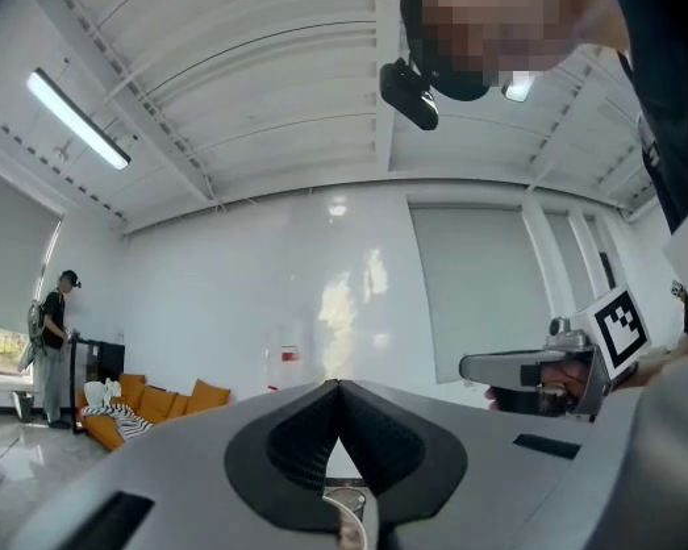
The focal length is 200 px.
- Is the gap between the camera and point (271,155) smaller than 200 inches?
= yes
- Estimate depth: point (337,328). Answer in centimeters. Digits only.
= 158.7
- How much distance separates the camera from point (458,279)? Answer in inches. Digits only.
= 71.8
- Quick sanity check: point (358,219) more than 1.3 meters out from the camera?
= yes
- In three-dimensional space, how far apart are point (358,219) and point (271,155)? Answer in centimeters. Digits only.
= 109.4
